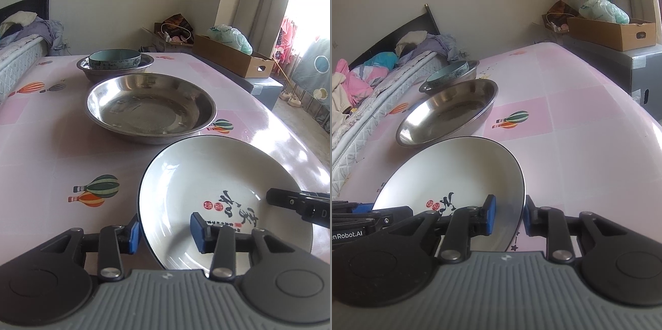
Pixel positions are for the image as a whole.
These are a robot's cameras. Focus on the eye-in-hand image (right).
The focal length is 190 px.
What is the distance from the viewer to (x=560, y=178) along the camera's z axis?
0.18 meters

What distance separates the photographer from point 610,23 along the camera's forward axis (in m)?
0.49

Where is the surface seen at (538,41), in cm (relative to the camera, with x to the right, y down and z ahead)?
(40.4, -121.7, 155.7)

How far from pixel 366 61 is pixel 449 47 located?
2.943 ft

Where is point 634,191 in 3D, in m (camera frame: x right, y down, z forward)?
(0.127, 0.027, 0.141)

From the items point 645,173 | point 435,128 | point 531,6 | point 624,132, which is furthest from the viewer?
point 531,6

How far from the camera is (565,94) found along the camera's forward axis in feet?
0.93

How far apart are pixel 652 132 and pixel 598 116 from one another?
0.257ft

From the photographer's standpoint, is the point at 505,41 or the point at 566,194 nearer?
the point at 566,194

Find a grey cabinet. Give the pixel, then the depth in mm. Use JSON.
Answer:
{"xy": [651, 76], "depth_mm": 544}

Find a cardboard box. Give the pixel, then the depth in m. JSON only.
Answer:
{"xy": [613, 33], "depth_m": 0.514}

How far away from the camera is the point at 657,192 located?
0.13 metres

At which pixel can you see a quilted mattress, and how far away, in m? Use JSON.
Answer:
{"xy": [364, 122], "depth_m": 0.696}

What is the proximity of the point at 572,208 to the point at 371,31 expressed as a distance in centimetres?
254.0

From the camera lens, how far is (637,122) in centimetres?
19.3

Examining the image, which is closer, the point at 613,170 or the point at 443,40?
the point at 613,170

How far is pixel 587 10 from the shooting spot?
641mm

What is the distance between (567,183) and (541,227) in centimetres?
9.5

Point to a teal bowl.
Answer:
(448, 72)

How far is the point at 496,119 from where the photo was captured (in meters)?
0.29

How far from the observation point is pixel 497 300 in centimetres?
4.0

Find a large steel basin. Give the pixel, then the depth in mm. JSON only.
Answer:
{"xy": [448, 111], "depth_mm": 361}
